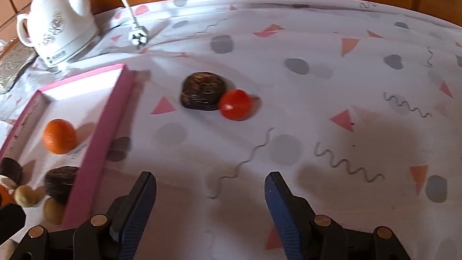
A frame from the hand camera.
Q: If a sheet were pulled sideways across the picture so it covered the white kettle before the dark wrinkled fruit at x=203, y=89, which side would it come from, left or right?
A: Left
Q: Which way, leftward or rightward in the camera's view, must the dark wrinkled fruit at x=203, y=89 be slid to knock into the white kettle?
A: Leftward
